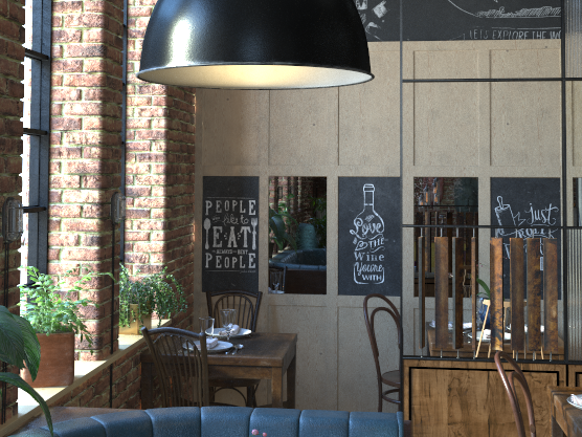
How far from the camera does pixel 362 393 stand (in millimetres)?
6073

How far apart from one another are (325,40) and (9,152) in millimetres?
1644

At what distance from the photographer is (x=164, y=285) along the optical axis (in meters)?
4.90

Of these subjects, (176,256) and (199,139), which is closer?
(176,256)

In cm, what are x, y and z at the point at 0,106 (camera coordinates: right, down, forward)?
(-97, -37, 302)

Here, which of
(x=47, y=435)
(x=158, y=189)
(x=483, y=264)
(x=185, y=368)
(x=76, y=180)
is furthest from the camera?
(x=483, y=264)

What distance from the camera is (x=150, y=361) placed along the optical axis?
484cm

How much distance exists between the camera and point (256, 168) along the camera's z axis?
6073mm

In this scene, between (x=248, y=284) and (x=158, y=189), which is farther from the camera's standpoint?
(x=248, y=284)

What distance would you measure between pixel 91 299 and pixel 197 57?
100 inches

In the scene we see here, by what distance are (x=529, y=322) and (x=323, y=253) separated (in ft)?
6.70

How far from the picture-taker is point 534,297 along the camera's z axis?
4.21 m

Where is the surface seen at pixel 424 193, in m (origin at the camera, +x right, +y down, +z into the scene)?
(0.86, -0.17, 5.98)

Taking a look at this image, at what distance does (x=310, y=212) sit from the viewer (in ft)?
19.9

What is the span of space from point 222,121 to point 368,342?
173cm

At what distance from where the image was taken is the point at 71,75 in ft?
13.5

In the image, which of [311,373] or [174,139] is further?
[311,373]

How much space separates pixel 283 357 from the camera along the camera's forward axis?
4780 mm

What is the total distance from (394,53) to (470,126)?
26.7 inches

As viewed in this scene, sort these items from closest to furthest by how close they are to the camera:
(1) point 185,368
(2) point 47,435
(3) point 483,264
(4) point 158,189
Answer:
(2) point 47,435, (1) point 185,368, (4) point 158,189, (3) point 483,264

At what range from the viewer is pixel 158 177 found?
17.5 feet

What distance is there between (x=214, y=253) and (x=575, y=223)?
2316 mm

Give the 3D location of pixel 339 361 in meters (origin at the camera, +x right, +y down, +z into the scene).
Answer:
(0.31, 0.91, 6.08)
